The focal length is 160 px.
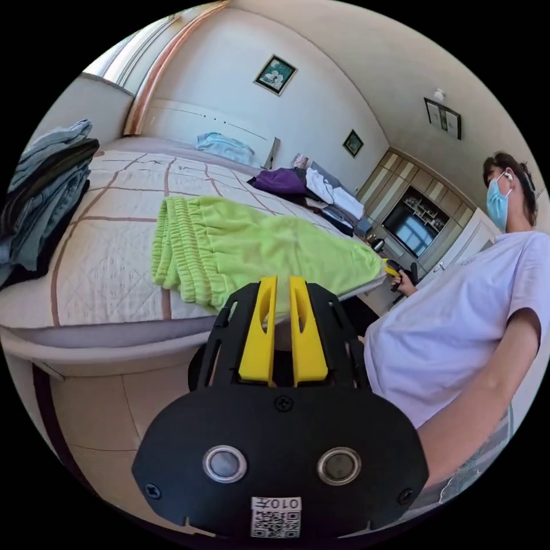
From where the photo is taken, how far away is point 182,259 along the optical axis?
20.0 cm

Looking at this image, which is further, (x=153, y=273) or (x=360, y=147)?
(x=360, y=147)

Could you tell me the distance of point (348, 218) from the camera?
1065 mm

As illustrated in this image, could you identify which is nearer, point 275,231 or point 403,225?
point 275,231

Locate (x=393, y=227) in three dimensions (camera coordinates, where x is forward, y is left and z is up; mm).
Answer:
(3497, -3133, 1430)

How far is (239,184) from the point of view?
72.3 centimetres

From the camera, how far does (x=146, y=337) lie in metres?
0.188

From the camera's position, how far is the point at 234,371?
0.063 metres

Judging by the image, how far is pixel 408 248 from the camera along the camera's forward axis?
3309 millimetres

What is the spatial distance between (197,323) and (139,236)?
0.590ft

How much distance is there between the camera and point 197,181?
508 mm

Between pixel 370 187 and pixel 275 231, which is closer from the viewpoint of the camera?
pixel 275 231

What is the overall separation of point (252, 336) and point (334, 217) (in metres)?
1.230

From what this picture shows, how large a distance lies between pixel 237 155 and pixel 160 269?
6.879 feet

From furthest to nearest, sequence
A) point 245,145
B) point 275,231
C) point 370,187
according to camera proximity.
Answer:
point 370,187 → point 245,145 → point 275,231

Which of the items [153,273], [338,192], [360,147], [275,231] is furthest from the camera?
[360,147]

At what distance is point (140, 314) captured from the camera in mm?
174

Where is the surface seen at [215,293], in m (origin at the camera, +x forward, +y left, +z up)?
(0.201, 0.081, -0.016)

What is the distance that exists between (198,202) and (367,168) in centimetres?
495.0

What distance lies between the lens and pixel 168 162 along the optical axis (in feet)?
1.835

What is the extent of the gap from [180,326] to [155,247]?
12.9 cm

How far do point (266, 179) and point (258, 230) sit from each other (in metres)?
0.875

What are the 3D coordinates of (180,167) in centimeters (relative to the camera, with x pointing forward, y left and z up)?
(56.7, 45.8, 54.3)
